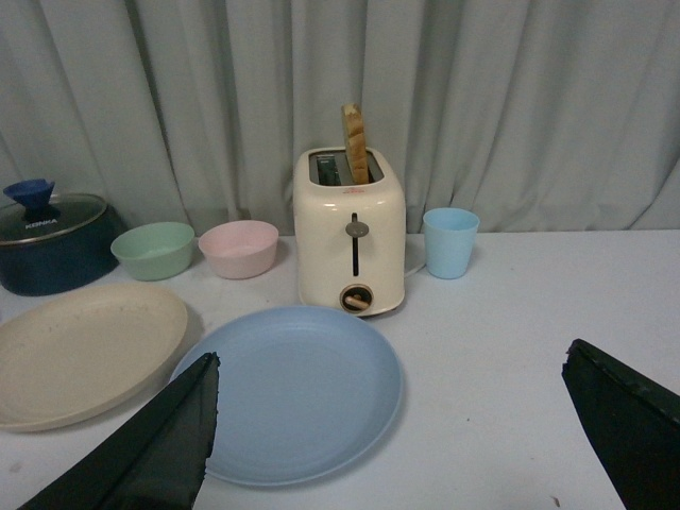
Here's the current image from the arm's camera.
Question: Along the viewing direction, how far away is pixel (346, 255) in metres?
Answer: 0.473

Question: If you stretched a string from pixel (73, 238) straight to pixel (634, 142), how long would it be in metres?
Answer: 0.823

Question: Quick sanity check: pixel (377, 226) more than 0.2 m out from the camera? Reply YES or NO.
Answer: YES

